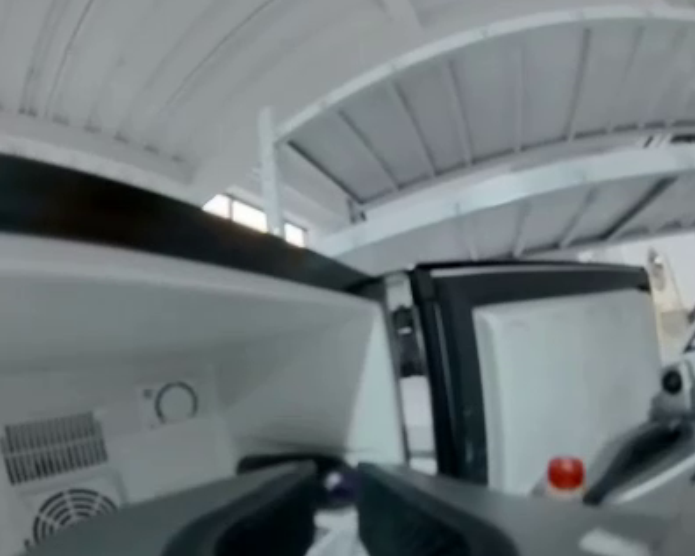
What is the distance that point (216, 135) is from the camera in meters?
1.877

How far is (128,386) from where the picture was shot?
0.594ft

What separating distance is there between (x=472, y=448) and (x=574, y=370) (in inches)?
5.55

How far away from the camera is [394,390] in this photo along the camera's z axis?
177 mm

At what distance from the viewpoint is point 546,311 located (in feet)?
0.678

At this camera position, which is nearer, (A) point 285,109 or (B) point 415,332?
(B) point 415,332

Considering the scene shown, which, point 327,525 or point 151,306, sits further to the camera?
point 327,525

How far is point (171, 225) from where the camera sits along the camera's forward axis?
0.068m

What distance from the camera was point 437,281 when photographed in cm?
18.1

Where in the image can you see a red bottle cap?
[567, 477]

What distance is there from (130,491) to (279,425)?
156 millimetres

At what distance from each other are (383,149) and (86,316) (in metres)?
1.006

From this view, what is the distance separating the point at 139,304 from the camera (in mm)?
89

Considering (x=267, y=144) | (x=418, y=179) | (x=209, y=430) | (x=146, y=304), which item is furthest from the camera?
(x=418, y=179)

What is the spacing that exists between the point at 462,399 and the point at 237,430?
22.9cm

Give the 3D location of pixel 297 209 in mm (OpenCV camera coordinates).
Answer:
(-950, -1340, 5112)

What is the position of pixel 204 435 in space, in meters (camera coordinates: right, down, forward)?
(-0.153, 0.163, 0.225)

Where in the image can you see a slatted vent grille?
(55,451)

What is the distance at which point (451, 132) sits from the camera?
87.8 centimetres
